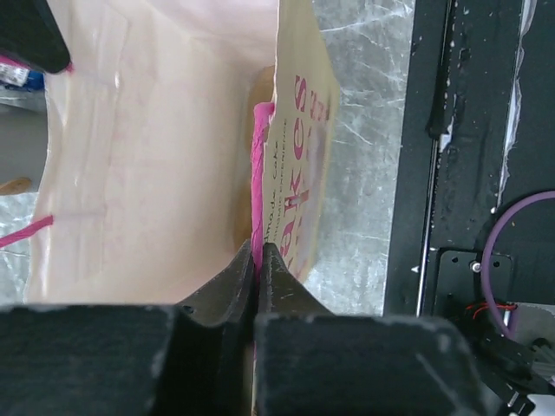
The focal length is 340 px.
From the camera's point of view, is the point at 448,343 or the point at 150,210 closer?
the point at 448,343

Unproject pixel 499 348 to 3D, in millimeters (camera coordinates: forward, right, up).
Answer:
(264, 176, -109)

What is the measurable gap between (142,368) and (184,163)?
0.235 m

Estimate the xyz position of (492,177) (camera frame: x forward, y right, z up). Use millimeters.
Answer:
(348, 224, 34)

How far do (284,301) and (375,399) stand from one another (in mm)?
55

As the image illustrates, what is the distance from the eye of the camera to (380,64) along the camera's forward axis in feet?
1.193

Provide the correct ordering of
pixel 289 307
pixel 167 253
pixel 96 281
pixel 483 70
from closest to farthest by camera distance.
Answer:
pixel 289 307, pixel 96 281, pixel 167 253, pixel 483 70

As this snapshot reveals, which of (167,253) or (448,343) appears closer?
(448,343)

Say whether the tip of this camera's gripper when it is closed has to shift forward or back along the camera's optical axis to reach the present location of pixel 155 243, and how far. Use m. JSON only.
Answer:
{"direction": "forward", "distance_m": 0.088}

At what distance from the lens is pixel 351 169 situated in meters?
0.382

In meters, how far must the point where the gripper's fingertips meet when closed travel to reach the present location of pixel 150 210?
0.112

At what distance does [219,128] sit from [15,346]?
274 millimetres

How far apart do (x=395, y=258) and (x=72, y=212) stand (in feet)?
1.059

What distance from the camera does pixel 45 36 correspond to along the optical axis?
0.446 ft

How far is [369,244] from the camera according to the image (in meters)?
0.386

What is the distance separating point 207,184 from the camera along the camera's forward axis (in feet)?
0.938

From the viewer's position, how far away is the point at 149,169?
221 millimetres

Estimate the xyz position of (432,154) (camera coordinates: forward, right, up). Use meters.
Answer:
(0.363, 0.167, 0.060)

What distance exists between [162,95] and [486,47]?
0.322m

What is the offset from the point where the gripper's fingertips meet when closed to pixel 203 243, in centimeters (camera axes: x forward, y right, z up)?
(14.4, -5.7, -1.1)

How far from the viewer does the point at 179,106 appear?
9.29 inches

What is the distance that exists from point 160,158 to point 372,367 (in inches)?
8.74

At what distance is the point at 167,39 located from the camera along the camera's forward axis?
0.686ft

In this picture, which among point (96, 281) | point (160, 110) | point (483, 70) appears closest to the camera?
point (96, 281)

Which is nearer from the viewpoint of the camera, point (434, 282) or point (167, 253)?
point (167, 253)

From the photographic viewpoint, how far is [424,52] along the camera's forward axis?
1.159 feet

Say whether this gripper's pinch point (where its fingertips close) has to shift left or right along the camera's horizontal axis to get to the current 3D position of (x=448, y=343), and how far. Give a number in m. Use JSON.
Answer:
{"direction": "right", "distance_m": 0.022}
